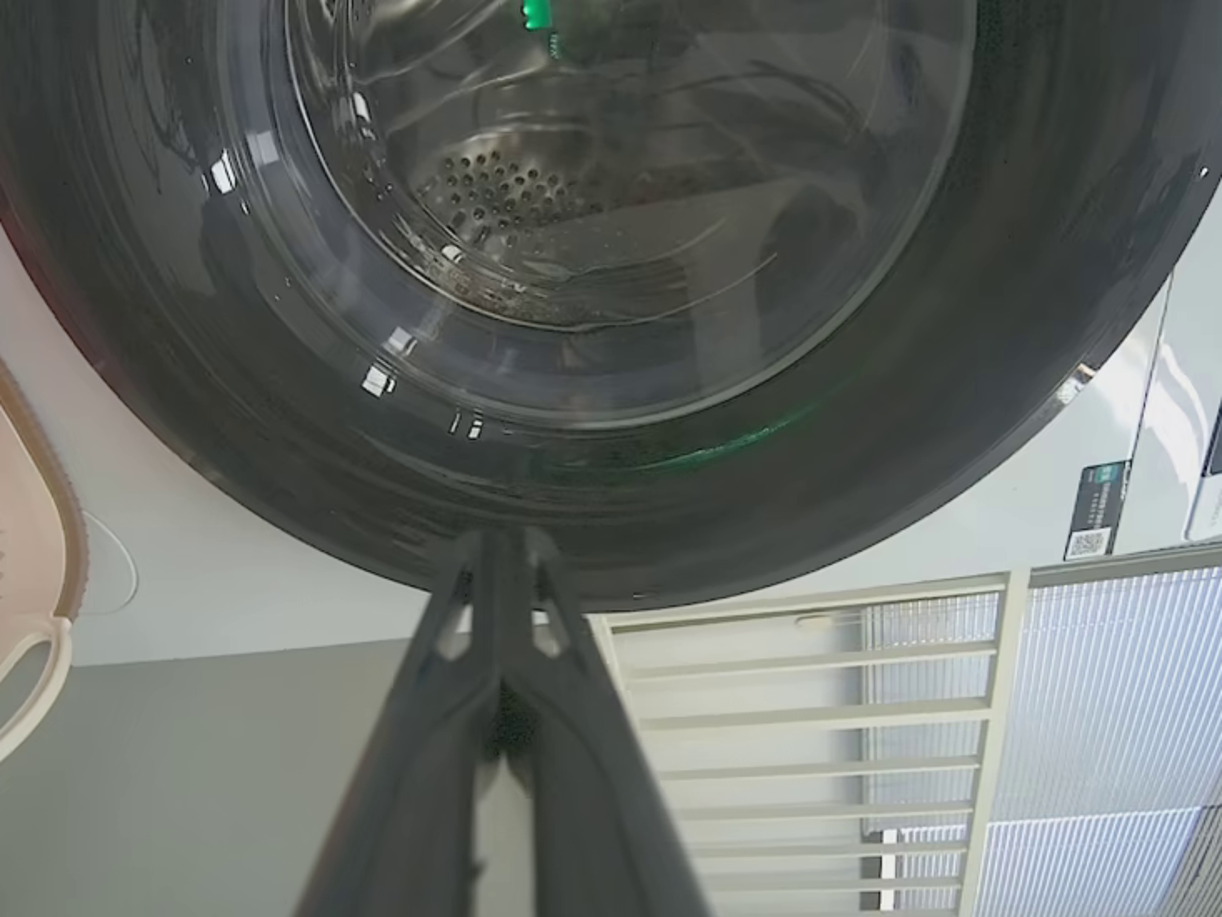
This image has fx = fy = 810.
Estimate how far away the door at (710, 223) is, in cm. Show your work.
Real size ≈ 48.9 cm
Edges: (5, 223), (1196, 223)
Apparent size = 1196 - 5 = 1191 px
Depth = focal length × real size / apparent size = 810 × 48.9 / 1191 = 33.3 cm
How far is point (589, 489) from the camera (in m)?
0.425
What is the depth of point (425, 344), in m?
0.434
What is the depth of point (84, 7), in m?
0.309
